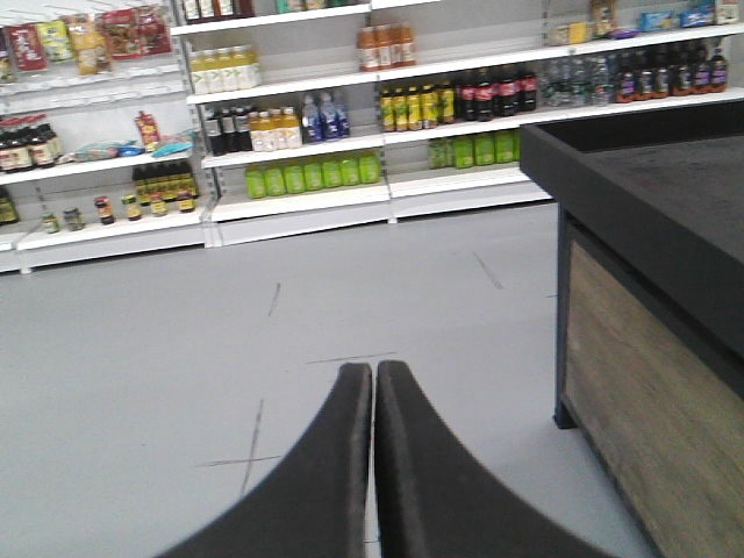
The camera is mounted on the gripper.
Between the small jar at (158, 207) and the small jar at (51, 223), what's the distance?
About 52 cm apart.

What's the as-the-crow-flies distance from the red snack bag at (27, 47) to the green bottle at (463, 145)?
~217 cm

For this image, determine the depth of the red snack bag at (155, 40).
About 281 cm from the camera.

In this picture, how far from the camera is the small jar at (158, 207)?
289 cm from the camera.

